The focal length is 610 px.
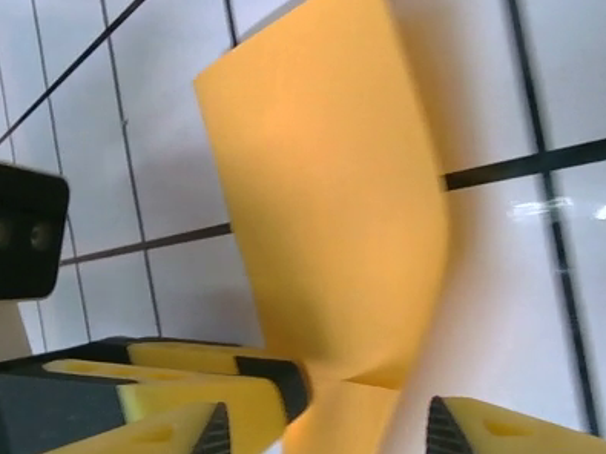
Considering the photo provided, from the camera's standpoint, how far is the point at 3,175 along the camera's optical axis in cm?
18.3

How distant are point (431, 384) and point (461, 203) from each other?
0.048 m

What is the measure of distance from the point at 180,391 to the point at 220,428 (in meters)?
0.060

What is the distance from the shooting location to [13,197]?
188mm

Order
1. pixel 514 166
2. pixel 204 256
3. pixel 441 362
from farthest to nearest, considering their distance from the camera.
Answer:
pixel 204 256 → pixel 441 362 → pixel 514 166

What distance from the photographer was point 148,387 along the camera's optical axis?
143 mm

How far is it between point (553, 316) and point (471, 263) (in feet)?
0.071

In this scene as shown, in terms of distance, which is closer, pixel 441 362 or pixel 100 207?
pixel 441 362

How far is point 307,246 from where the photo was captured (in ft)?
0.570

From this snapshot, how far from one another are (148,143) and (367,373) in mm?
149

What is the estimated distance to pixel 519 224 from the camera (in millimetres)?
127

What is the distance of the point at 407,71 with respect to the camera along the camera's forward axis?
0.448ft

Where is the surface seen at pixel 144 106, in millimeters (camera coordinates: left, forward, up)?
(67, 258, 51)

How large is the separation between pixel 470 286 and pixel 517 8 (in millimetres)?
61

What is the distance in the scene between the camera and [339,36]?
0.148 metres

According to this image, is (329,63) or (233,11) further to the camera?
(233,11)

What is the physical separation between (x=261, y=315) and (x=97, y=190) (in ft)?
0.503

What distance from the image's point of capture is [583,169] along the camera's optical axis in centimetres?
11.5

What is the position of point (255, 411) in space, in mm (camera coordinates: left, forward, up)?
(12, 154, -46)

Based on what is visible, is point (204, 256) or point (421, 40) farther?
point (204, 256)

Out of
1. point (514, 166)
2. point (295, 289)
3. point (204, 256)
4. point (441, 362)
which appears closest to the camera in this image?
point (514, 166)

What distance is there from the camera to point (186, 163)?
236 mm

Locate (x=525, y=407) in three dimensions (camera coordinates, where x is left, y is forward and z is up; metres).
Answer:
(-0.049, 0.133, -0.039)
